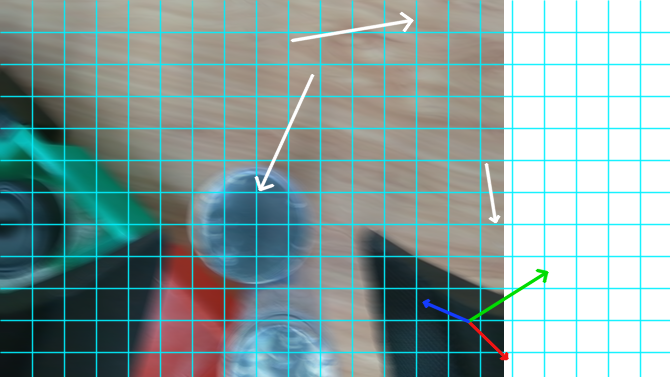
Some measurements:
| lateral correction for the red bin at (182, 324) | Left |
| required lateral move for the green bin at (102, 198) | Left |
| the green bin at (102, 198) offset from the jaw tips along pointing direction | 8 cm |
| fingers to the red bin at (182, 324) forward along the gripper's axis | 4 cm |
